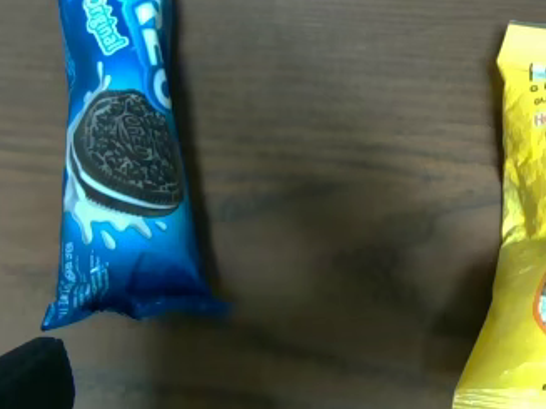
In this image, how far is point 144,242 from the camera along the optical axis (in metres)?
0.169

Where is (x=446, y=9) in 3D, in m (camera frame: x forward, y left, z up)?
(0.244, -0.082, 0.092)

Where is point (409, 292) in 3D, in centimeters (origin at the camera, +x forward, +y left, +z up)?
(20.1, -5.1, -3.3)

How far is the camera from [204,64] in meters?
0.237

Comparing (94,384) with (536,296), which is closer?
(536,296)

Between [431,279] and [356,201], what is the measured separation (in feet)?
0.136

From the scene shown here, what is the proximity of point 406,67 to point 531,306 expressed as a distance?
0.116 meters

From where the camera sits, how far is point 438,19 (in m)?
0.243

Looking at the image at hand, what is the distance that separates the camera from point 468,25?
241 mm

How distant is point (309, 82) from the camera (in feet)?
0.763

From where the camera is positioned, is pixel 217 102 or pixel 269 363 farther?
pixel 217 102

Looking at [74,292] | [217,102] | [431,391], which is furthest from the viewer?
[217,102]

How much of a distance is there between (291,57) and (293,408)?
0.469 feet

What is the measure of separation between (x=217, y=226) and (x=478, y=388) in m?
0.108

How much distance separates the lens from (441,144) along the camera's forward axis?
22.1 cm

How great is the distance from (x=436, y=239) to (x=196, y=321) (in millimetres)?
95

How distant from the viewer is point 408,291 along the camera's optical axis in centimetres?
20.1

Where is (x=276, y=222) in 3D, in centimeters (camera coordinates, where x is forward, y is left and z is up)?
(21.2, -0.2, -0.7)

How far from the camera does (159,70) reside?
192 millimetres

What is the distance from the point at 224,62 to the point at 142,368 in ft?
0.421

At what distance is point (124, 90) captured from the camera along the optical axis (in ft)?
0.603

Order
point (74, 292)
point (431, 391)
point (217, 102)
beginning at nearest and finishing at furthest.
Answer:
point (74, 292) → point (431, 391) → point (217, 102)
